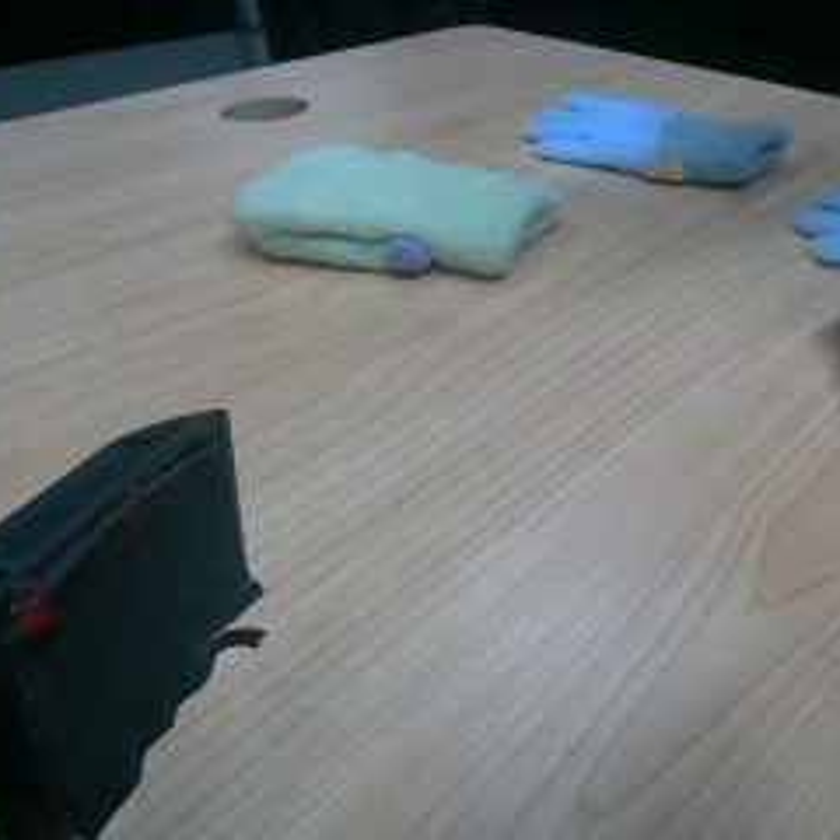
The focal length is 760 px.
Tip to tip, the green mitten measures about 0.113 m.
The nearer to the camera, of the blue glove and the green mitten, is the green mitten.
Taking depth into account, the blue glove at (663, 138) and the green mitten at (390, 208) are 0.154 m apart.
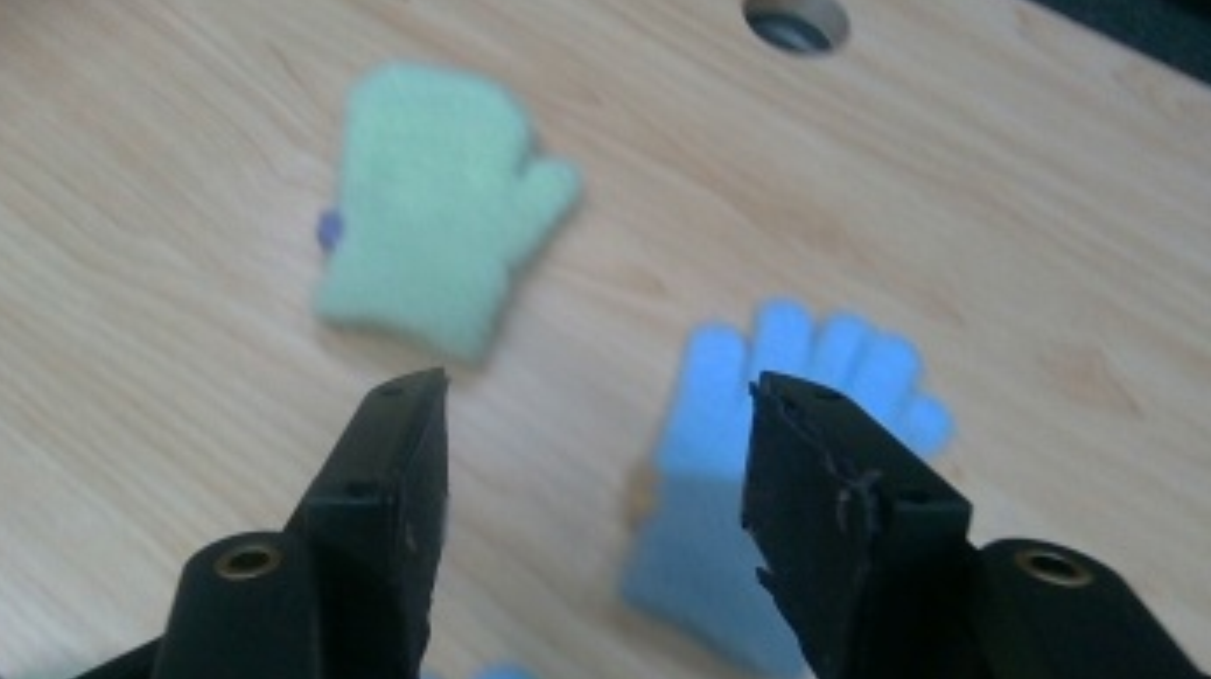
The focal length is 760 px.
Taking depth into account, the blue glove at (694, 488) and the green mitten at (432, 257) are 0.111 m apart.
